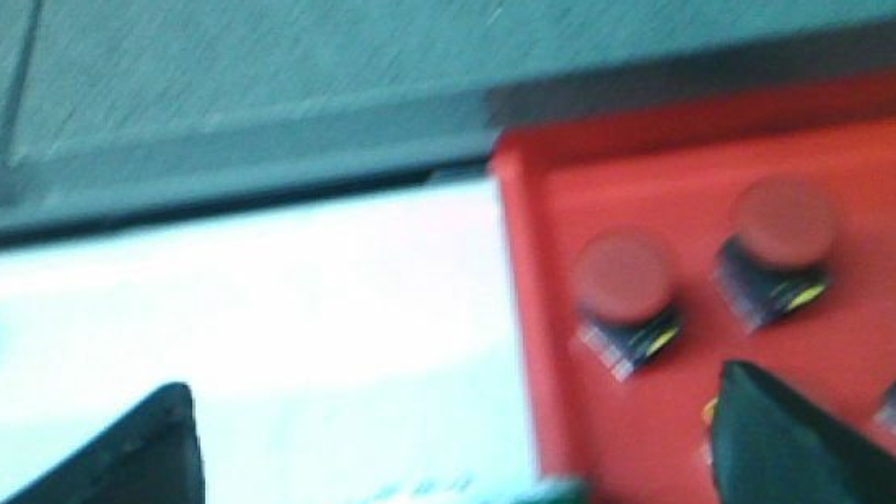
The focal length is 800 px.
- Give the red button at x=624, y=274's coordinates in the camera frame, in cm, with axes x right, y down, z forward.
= [6.6, 2.2, 30.1]
